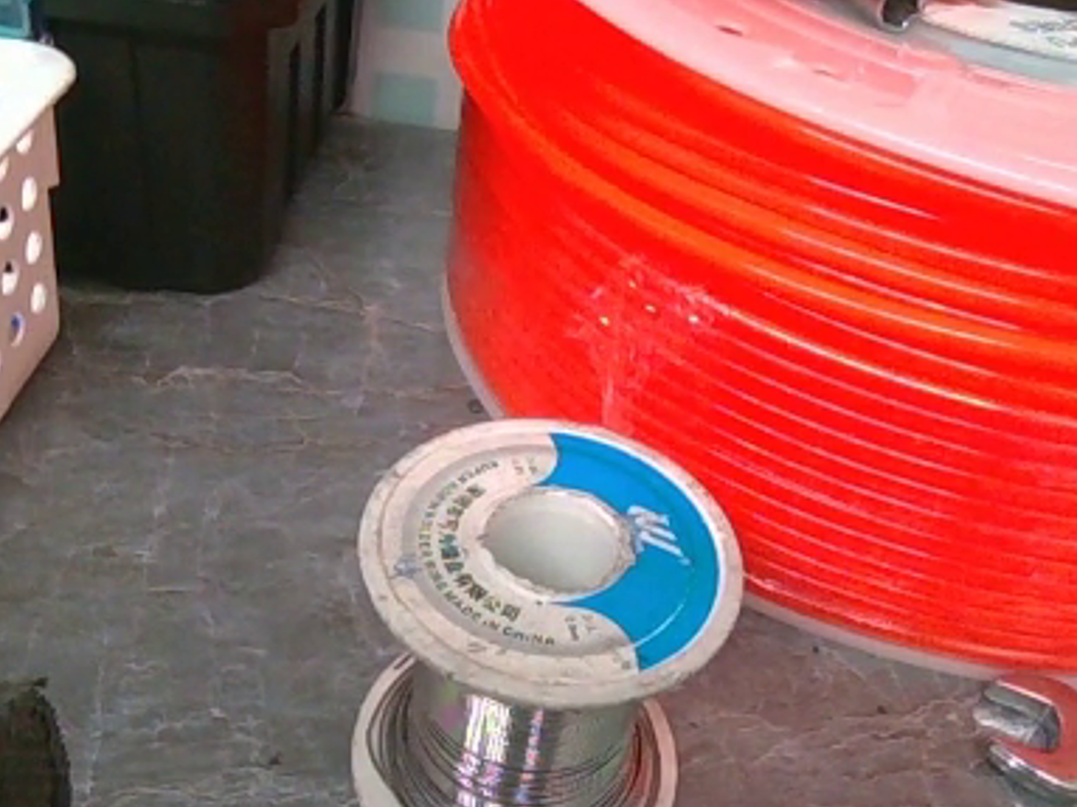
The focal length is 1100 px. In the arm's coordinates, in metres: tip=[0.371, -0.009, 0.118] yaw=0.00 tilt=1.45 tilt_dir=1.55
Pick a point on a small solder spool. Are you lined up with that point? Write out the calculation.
Small solder spool: at (555, 572)
Going straight down, the gripper lands: below the picture
Gap right in the picture ≈ 0.007 m
Gap up in the picture ≈ 0.066 m
Picture right, in the arm's axes = (cos(yaw), sin(yaw)) = (cos(0.00), sin(0.00)) = (1.000, 0.000)
Picture up, in the arm's axes = (-sin(yaw), cos(yaw)) = (0.000, 1.000)
Move = gap right * picture right + gap up * picture up = 0.007 * (1.000, 0.000) + 0.066 * (0.000, 1.000) = (0.007, 0.066) m
New position = tip + move = (0.371, -0.009) + (0.007, 0.066) = (0.378, 0.057) m
Length of the move = sqrt(0.007^2 + 0.066^2) = 0.066 m
Lined up (within 0.02 m)? 0.066 >= 0.02, so no
